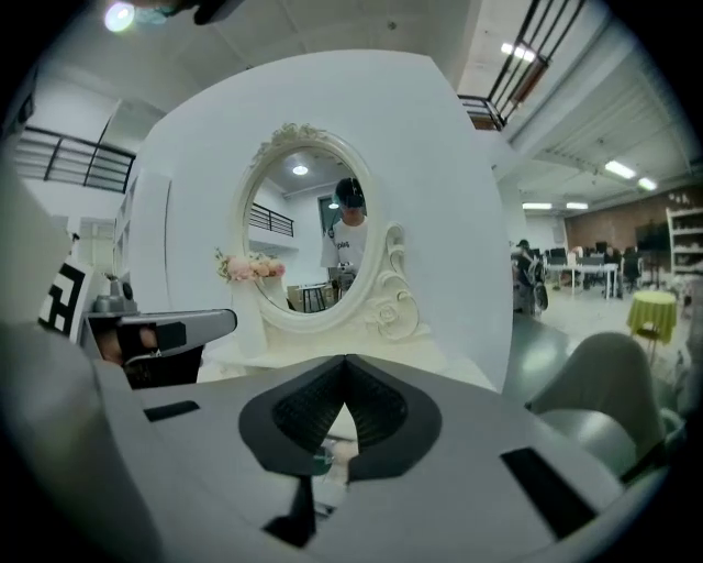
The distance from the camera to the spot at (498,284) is 39.0 centimeters.
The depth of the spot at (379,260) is 41.7 centimeters.
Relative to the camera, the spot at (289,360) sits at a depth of 42.0 centimeters.
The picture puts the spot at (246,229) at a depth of 54.4 centimeters.
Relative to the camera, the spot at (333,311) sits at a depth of 45.5 centimeters.
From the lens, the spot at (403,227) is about 42.1 centimeters away.
